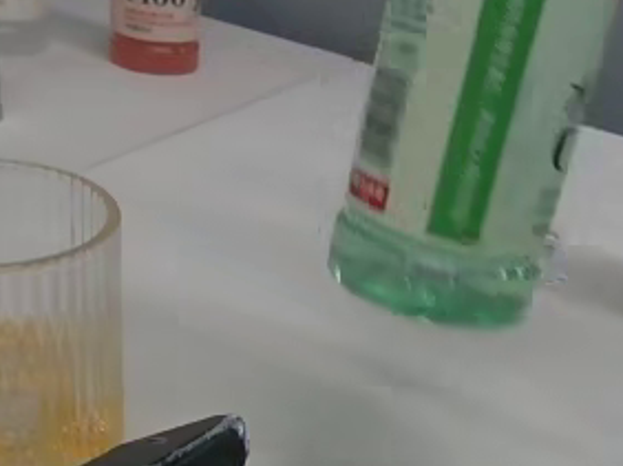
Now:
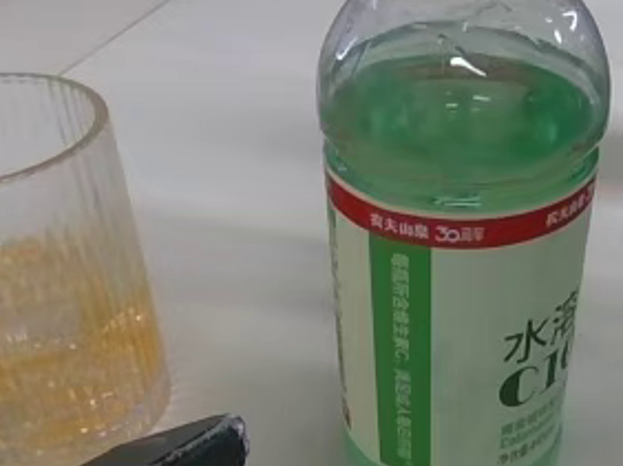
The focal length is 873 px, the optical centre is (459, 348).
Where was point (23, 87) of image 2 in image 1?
[46, 178]
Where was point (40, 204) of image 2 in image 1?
[29, 296]
